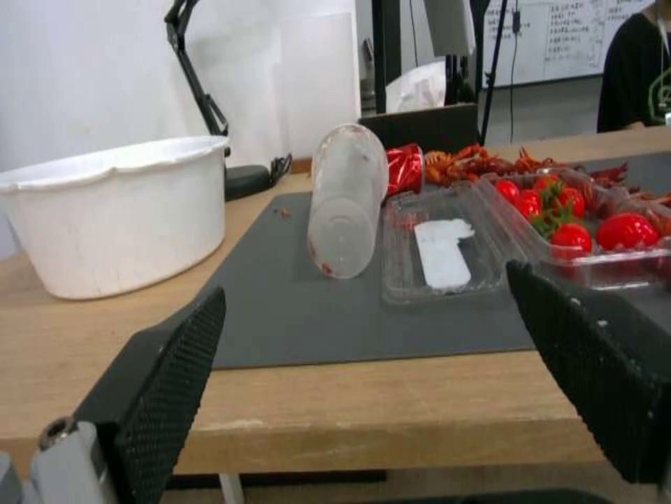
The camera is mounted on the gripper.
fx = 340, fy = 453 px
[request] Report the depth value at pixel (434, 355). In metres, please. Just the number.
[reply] 0.21
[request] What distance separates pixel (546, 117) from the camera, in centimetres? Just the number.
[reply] 250
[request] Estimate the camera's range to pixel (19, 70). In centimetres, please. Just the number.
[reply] 79
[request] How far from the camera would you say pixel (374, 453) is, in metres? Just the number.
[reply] 0.18
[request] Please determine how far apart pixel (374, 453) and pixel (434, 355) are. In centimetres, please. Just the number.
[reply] 6
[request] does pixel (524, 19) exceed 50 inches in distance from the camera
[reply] Yep.
